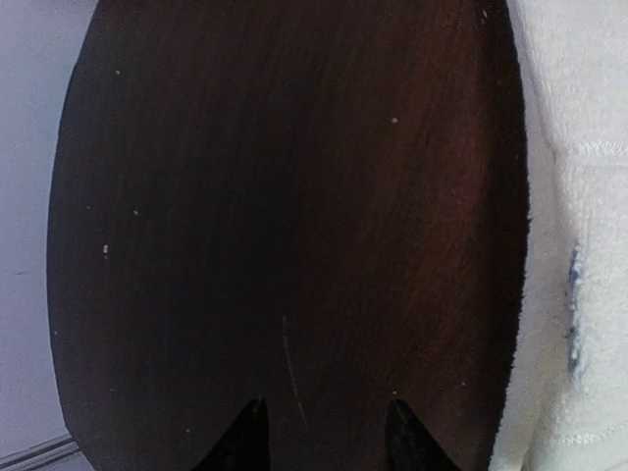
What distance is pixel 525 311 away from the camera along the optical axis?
0.090m

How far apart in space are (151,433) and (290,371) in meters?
0.166

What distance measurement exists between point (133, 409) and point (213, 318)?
0.488ft

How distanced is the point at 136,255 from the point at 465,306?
0.187 meters

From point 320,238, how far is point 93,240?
207mm

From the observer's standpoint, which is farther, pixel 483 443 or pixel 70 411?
pixel 70 411

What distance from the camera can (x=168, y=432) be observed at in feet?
0.631

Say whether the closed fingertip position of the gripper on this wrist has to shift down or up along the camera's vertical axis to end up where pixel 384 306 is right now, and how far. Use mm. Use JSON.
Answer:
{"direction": "up", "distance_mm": 31}

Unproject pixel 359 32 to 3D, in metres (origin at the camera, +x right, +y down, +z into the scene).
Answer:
(0.014, -0.083, 0.111)

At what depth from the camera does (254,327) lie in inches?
5.66

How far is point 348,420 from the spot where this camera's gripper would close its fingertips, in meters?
0.038

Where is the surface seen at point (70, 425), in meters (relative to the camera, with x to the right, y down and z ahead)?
(-0.377, 0.269, 0.343)

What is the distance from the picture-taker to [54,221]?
0.276m

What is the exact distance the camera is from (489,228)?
9.6cm

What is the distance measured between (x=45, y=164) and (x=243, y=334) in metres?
0.324

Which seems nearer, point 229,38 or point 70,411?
point 229,38

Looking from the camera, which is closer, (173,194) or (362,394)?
(362,394)

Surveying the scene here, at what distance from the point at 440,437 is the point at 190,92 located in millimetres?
201

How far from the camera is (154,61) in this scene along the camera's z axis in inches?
6.88

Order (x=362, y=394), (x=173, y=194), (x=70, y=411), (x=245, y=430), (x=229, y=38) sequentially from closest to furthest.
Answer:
(x=245, y=430) → (x=362, y=394) → (x=229, y=38) → (x=173, y=194) → (x=70, y=411)

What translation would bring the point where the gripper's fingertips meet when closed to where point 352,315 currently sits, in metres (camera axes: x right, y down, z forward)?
(0.010, -0.027, 0.028)

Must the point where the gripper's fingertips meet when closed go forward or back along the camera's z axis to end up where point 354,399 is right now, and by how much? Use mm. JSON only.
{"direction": "forward", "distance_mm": 29}

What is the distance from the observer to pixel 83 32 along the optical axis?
0.244m

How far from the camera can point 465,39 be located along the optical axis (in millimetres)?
93

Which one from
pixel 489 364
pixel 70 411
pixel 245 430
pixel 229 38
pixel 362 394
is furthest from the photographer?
pixel 70 411

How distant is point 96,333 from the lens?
9.19 inches

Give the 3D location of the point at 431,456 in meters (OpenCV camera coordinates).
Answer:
(0.024, 0.047, 0.061)
